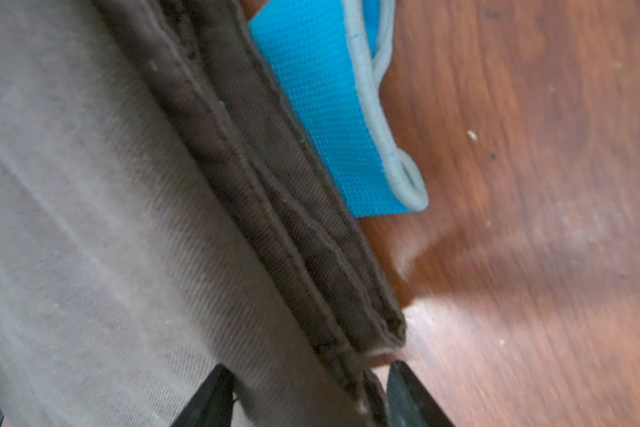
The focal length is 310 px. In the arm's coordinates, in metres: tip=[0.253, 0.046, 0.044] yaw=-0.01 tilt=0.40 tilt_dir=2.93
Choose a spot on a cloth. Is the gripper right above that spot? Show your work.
Cloth: pixel (320, 29)
Where the gripper would land: (309, 380)
Offset right in the image ~ -0.007 m (as if seen from straight overhead; perspective puts the point's pixel right of the landing spot)
Offset up in the image ~ 0.092 m
Image right, in the arm's axes = (cos(yaw), sin(yaw)) = (cos(-0.01), sin(-0.01)) = (1.000, -0.010)
Image up, in the arm's axes = (-sin(yaw), cos(yaw)) = (0.010, 1.000)
Move = offset right * image right + offset up * image up = -0.007 * (1.000, -0.010) + 0.092 * (0.010, 1.000) = (-0.006, 0.092) m
New position = tip + move = (0.253, 0.046) + (-0.006, 0.092) = (0.247, 0.138) m
Length of the move = sqrt((-0.006)**2 + 0.092**2) = 0.092 m
Lined up (within 0.02 m)? 0.092 >= 0.02, so no
